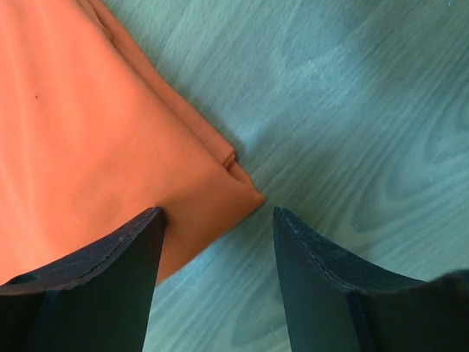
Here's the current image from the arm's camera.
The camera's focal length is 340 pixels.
Question: fingertips to the orange cloth at column 73, row 139, forward component along the gripper's pointing direction only?
1: 7 mm
2: 28 mm
3: 14 mm
Answer: 2

Question: Which side would I find the orange cloth at column 73, row 139 on relative to my fingers, left or right?
1: left
2: right
Answer: 1

